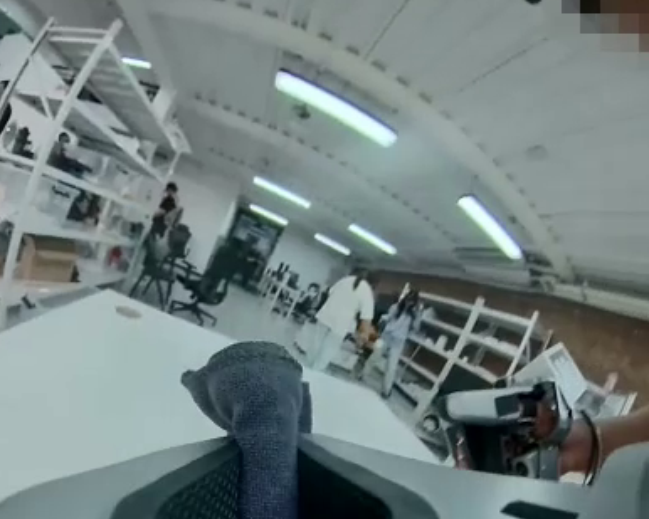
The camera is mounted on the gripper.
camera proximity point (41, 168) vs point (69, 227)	Point (41, 168)
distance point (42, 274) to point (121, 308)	1.707 m
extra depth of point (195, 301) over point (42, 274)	1.696 m
